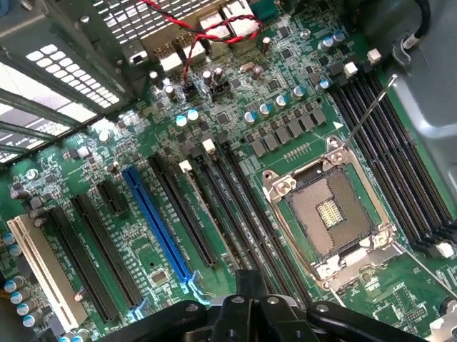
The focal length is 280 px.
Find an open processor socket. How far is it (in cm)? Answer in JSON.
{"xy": [332, 214], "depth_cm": 21.3}
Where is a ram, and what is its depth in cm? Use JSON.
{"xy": [208, 209], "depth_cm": 20.5}
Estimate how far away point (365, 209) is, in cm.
21.2
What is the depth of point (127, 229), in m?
0.206
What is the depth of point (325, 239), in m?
0.210
